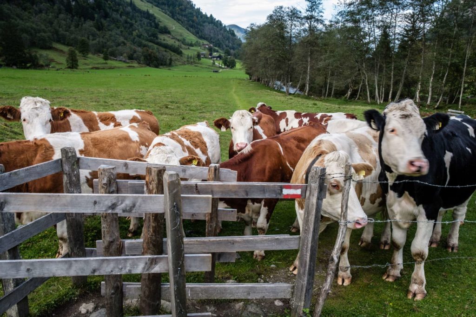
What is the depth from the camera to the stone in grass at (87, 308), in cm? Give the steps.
Edges: (78, 309), (95, 307)
Real size across the view: about 22.2 cm
Apparent size = sqrt((95 - 78)^2 + (309 - 307)^2) = 17 px
Focal length: about 300 px
Distance = focal length * real size / apparent size = 300 * 22.2 / 17 = 391.8 cm
